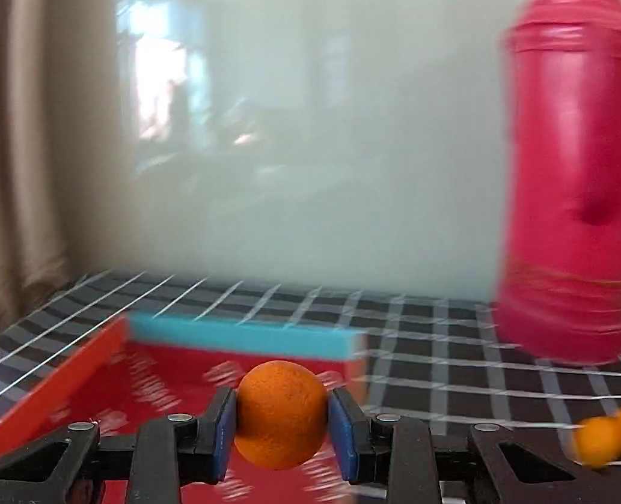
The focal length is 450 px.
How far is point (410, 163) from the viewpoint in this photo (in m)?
0.467

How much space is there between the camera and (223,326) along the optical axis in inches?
11.25

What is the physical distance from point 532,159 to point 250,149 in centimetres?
30.8

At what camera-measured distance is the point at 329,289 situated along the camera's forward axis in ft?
1.613

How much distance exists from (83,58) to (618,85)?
619 millimetres

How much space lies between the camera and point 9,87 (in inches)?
17.73

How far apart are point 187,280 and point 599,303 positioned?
1.433 ft

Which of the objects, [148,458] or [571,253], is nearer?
[148,458]

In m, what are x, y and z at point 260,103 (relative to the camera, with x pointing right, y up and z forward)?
(-0.055, 0.170, 0.491)

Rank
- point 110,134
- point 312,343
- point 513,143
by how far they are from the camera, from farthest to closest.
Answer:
point 110,134
point 513,143
point 312,343

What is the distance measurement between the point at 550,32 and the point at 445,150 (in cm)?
19.2

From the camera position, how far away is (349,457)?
0.095 metres

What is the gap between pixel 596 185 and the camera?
0.915 feet

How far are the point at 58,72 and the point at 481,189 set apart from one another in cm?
58.4

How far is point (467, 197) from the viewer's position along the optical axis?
1.508 ft

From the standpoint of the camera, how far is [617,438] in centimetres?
20.0

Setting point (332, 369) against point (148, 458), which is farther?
point (332, 369)

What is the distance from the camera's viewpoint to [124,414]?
26.7 cm

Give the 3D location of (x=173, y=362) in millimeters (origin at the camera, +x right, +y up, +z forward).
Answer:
(-95, -76, 294)

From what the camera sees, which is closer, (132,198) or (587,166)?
(587,166)

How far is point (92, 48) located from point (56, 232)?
26.2 centimetres

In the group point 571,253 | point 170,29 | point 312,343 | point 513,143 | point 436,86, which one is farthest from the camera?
point 170,29

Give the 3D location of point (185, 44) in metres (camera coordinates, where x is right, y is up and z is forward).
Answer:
(-0.148, 0.256, 0.492)
